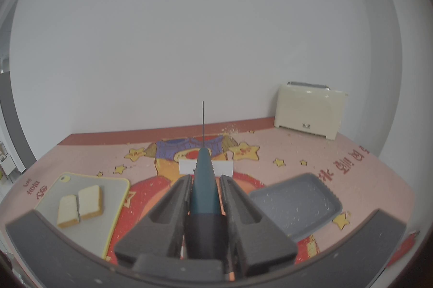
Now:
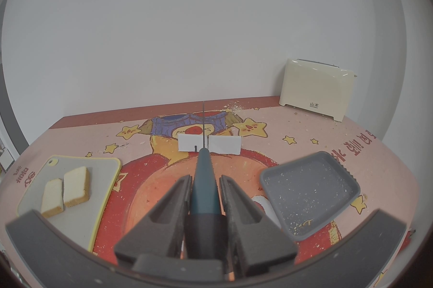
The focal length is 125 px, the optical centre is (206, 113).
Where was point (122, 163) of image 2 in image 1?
[130, 183]
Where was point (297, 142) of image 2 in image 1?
[286, 164]
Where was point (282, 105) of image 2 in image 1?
[276, 127]
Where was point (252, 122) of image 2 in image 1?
[246, 145]
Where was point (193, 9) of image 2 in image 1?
[191, 40]
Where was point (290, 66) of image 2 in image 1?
[283, 90]
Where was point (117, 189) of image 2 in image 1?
[127, 205]
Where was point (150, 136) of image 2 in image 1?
[155, 159]
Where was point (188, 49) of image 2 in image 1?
[188, 78]
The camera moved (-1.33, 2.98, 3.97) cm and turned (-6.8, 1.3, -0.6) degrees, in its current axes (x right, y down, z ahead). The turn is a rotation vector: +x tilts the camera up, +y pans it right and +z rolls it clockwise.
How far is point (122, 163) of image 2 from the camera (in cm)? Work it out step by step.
In image 1: (130, 183)
Lens distortion: too large to triangulate
Depth by eye ~ 19.6 cm
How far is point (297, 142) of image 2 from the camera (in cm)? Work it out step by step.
In image 1: (286, 164)
Lens distortion: too large to triangulate
Depth by eye ~ 22.8 cm
